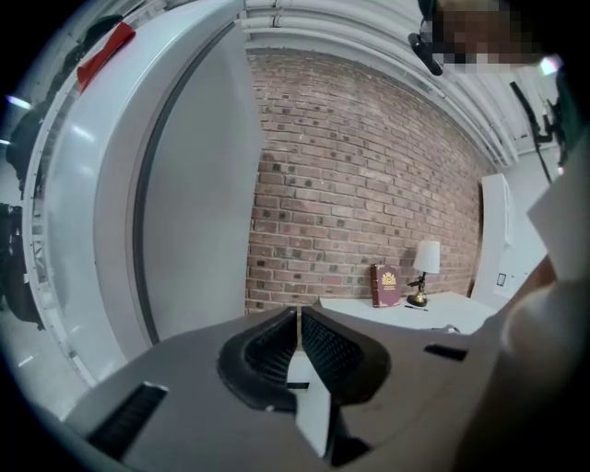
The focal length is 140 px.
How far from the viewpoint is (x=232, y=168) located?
308 millimetres

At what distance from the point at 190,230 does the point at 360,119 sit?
1.00 metres

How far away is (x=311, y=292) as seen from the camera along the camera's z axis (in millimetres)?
688

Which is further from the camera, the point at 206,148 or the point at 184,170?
the point at 206,148

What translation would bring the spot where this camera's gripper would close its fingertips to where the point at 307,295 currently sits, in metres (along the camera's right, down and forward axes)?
(0.049, 0.254, 0.578)

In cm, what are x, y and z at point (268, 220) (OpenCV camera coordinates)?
(-13.2, -7.5, 64.8)

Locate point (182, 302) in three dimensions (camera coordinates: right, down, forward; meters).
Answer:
(-0.178, 0.104, 0.168)

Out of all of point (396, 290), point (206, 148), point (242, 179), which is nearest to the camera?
point (206, 148)

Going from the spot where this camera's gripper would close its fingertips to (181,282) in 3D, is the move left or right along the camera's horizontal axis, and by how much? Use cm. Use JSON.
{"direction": "left", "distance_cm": 18.3}

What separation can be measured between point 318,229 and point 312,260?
0.16 m

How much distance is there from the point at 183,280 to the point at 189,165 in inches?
6.83

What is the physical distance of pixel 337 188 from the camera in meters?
0.66

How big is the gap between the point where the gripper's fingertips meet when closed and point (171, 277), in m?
0.18

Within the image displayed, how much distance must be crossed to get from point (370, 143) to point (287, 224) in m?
0.67

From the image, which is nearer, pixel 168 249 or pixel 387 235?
pixel 168 249

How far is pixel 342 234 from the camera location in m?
0.68

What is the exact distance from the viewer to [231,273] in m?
0.40

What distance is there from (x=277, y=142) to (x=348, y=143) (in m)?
0.39

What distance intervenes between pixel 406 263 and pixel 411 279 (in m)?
0.14

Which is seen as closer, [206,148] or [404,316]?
[206,148]

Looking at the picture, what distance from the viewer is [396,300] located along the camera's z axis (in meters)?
0.60

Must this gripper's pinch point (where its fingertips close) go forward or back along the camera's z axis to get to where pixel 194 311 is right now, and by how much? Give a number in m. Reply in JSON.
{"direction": "forward", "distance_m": 0.090}

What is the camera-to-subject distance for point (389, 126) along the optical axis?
0.66 metres

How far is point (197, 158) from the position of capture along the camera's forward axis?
0.560 feet

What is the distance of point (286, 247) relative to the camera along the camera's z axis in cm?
66.2

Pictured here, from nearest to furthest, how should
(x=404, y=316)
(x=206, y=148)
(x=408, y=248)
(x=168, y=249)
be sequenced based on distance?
1. (x=168, y=249)
2. (x=206, y=148)
3. (x=404, y=316)
4. (x=408, y=248)

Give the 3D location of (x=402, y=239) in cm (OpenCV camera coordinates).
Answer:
(62.9, 1.6, 70.9)
